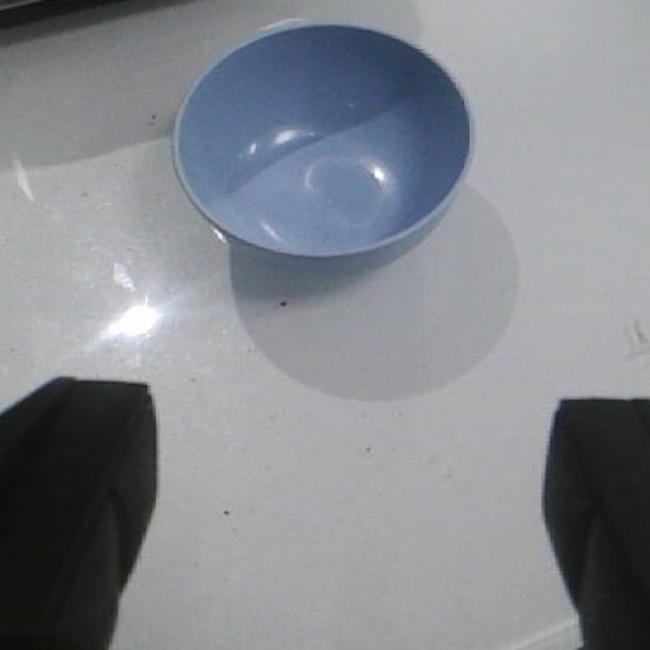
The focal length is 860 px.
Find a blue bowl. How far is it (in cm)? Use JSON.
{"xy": [323, 139], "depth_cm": 43.8}
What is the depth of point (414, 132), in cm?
41.9
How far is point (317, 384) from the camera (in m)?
0.376
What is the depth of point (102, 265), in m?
0.410
